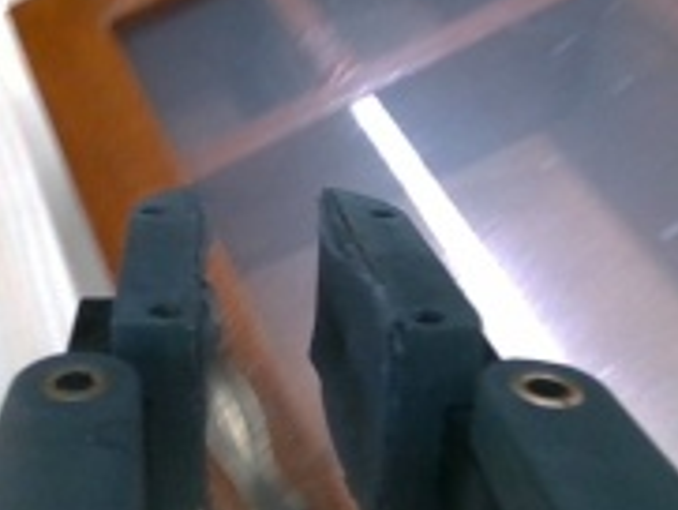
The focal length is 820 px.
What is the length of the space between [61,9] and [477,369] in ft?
0.551

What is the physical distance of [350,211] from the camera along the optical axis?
10.0 centimetres

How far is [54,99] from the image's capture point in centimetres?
18.9

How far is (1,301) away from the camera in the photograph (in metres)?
0.227

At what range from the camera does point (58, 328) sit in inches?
8.73

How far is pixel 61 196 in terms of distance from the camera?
0.242m

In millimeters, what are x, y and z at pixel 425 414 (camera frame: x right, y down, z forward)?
(8, 15, 81)

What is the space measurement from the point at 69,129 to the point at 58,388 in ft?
0.432

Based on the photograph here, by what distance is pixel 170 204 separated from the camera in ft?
0.342

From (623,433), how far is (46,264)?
0.195 m

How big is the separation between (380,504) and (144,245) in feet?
0.121

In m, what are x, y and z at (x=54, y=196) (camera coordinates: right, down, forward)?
(-0.088, -0.018, 0.242)

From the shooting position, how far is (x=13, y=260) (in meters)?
0.233

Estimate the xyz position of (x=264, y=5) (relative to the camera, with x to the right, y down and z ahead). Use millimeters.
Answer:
(-20, -66, 214)

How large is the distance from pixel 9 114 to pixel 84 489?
23.4 centimetres

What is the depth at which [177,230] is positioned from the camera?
9.4 cm

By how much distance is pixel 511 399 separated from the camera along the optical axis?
0.072 m
